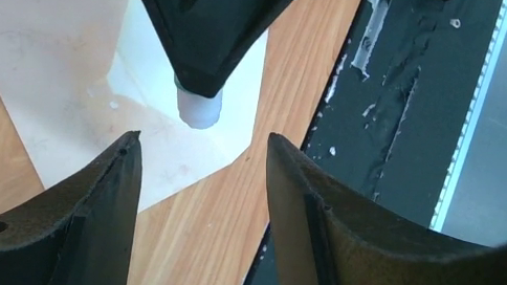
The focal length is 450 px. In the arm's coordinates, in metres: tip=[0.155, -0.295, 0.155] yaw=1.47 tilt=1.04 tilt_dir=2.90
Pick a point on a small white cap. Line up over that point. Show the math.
Small white cap: at (197, 108)
Going straight down, the gripper lands at: (149, 144)
Error right in the image ≈ 0.001 m
Error up in the image ≈ 0.013 m
Image right, in the arm's axes = (cos(yaw), sin(yaw)) = (cos(1.47), sin(1.47)) = (0.101, 0.995)
Image up, in the arm's axes = (-sin(yaw), cos(yaw)) = (-0.995, 0.101)
Move = error right × image right + error up × image up = 0.001 × (0.101, 0.995) + 0.013 × (-0.995, 0.101) = (-0.013, 0.002) m
Target = tip + move = (0.155, -0.295) + (-0.013, 0.002) = (0.142, -0.293) m
Length of the move = √((-0.013)² + 0.002²) = 0.013 m
Lined up already (within 0.02 m)? 0.013 < 0.02, so yes
